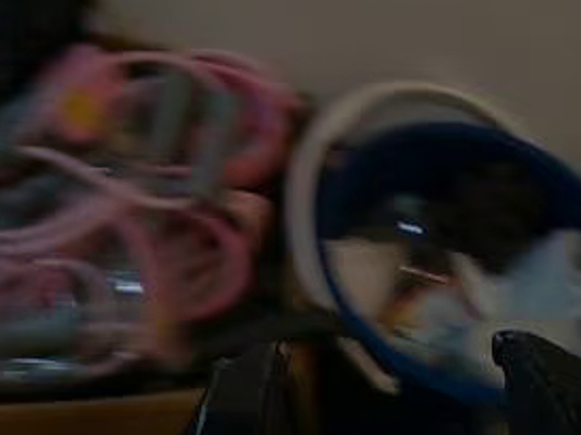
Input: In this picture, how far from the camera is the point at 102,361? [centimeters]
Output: About 60.6 centimeters.
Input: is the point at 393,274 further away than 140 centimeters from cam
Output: No.
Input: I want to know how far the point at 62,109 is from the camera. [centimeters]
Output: Maybe 64.7 centimeters.
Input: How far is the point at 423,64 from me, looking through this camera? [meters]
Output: 0.789 meters from the camera.
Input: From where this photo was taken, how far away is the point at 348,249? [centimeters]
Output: Estimated at 75.8 centimeters.
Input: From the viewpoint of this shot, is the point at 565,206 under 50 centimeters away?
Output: No.
